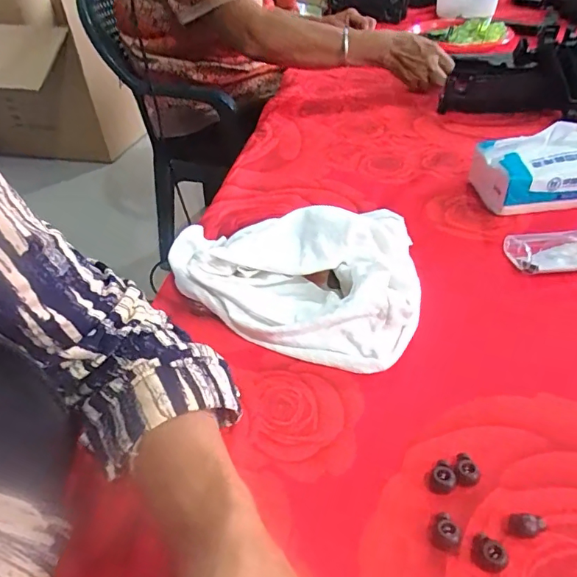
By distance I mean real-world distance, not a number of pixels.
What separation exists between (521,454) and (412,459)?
70 mm

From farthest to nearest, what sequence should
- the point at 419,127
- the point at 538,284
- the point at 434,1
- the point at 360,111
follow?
the point at 434,1 > the point at 360,111 > the point at 419,127 > the point at 538,284

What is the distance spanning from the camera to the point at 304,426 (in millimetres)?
335

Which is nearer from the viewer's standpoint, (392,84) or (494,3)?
(392,84)

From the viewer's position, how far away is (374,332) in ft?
1.217

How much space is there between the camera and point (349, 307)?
367 millimetres

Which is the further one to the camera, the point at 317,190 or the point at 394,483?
the point at 317,190

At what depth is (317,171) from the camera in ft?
2.054

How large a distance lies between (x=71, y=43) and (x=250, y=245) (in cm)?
149.1

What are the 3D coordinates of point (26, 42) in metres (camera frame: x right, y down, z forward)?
(-0.943, -0.888, 1.727)

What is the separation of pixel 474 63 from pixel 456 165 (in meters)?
0.332

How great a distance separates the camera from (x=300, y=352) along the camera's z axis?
380 mm

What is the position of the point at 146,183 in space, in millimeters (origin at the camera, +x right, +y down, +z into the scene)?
(-522, -385, 1753)

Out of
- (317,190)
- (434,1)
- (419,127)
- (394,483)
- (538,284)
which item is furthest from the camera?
(434,1)

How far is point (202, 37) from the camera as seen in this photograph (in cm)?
88.0

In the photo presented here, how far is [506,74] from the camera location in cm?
73.7

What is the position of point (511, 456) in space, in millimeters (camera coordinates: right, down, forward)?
(144, 109, 305)

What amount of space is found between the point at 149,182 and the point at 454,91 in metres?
1.275

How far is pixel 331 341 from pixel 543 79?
0.606 metres

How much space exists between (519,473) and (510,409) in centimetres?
4.6

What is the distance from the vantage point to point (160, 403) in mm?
281

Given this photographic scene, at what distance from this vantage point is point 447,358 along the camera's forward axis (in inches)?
14.68

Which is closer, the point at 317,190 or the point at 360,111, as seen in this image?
the point at 317,190
